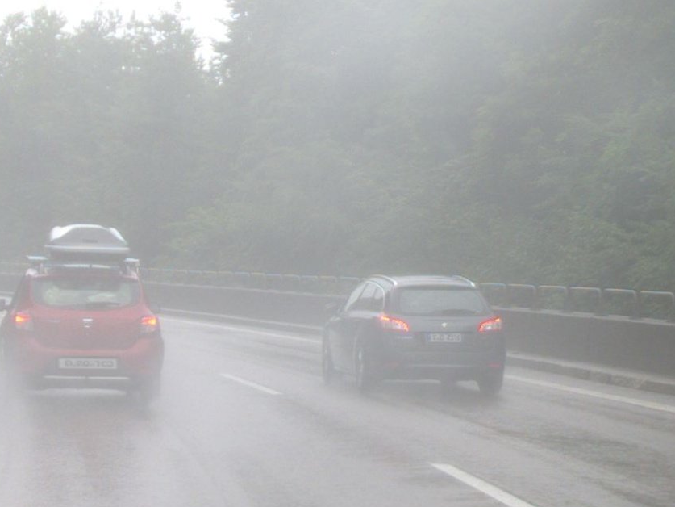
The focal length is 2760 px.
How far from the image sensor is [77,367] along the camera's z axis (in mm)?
28568

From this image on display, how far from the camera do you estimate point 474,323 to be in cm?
3271

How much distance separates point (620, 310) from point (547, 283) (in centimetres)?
658

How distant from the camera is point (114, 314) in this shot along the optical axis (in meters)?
28.7

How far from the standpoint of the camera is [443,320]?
32721mm

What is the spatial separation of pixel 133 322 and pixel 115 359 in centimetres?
43

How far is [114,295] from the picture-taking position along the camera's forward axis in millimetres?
28662

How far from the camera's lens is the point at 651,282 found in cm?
5873

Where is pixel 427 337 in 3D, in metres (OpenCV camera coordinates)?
(1.05, 0.99, 32.71)

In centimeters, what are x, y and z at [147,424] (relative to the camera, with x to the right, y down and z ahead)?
(-198, 177, 2874)

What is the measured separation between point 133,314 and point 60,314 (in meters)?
0.76

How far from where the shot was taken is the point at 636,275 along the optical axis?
192 ft

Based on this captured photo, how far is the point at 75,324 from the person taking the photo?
28.6 m

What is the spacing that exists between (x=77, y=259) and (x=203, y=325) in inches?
64.8

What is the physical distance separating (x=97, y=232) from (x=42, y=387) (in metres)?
1.72

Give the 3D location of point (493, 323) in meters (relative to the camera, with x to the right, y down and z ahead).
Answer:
(1.84, 0.83, 32.77)

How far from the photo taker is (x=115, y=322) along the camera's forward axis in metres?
28.7
